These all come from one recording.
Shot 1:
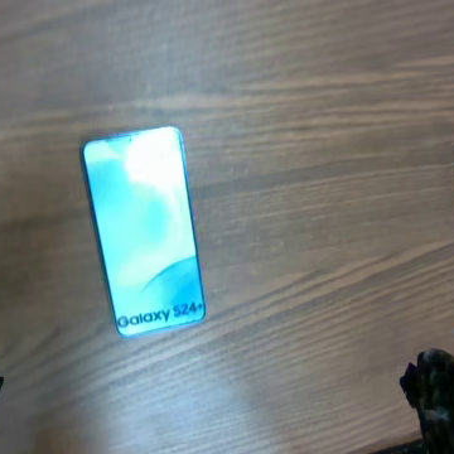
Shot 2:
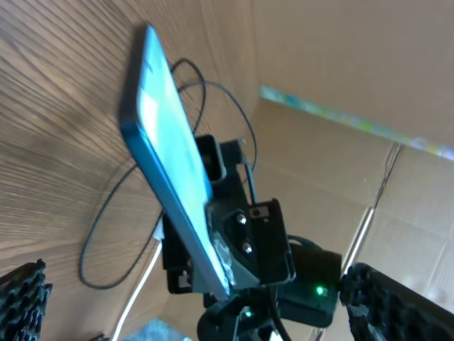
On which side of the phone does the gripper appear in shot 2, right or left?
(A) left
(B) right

B

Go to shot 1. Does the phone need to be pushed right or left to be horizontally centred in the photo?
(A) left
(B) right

B

